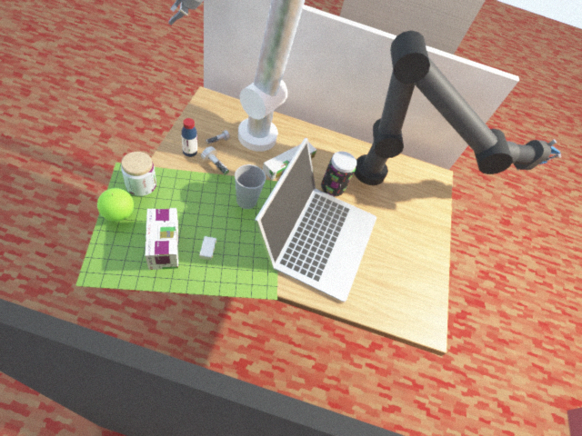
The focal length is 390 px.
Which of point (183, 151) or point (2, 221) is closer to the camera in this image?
point (183, 151)

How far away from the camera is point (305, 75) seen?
1276 millimetres

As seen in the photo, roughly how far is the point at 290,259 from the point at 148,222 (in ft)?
1.189

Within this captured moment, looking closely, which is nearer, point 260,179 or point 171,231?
point 171,231

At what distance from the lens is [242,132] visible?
121.8 cm

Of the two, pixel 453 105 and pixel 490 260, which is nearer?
pixel 453 105

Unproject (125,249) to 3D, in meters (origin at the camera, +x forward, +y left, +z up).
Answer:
(0.970, 0.409, -0.077)

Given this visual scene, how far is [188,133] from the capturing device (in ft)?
3.594

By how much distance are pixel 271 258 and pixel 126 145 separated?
68.13 inches

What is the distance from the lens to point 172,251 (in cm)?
90.9

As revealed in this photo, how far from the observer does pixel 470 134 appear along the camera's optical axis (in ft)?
3.250

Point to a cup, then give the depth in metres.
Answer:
(250, 180), 1.091 metres

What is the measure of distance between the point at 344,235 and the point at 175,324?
1.084 m

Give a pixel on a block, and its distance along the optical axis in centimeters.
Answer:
(207, 248), 99.2 centimeters

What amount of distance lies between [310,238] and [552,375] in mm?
1770

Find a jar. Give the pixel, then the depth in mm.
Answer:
(338, 173), 1099 mm

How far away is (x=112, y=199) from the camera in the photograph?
3.129ft

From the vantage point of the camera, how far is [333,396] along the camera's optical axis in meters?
1.769

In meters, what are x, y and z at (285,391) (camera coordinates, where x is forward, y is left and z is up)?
(1.743, 0.022, -0.770)

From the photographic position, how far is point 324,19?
1118 millimetres
